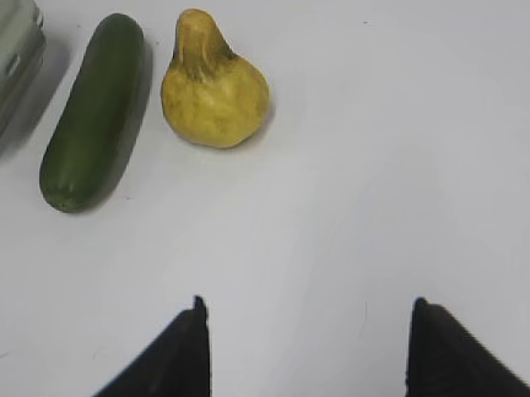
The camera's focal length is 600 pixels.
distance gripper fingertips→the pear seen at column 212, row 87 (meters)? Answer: approx 0.294m
